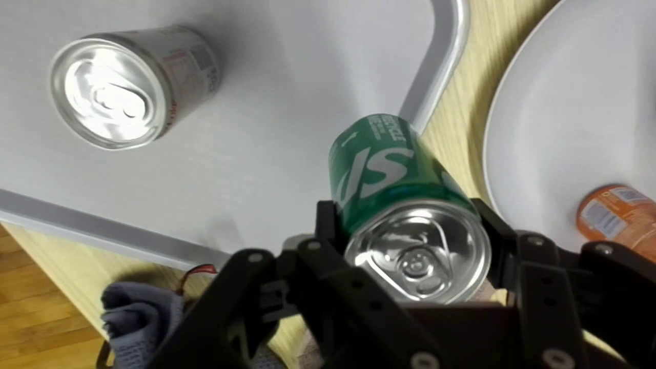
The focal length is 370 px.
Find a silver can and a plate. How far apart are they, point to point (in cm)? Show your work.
Silver can: pixel (138, 87), depth ≈ 17.9 cm
Plate: pixel (558, 108), depth ≈ 29.4 cm
Offset across the image ≈ 27.1 cm
Depth offset = 29.4 - 17.9 = 11.5 cm
Distance = √(offset across the image² + depth offset²) = √(27.1² + 11.5²) = 29.4 cm
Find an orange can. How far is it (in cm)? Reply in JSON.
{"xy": [612, 218], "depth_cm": 29.7}
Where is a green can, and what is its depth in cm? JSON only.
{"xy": [380, 164], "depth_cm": 15.4}
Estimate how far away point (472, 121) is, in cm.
30.1
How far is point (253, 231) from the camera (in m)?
0.335
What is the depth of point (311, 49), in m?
0.272
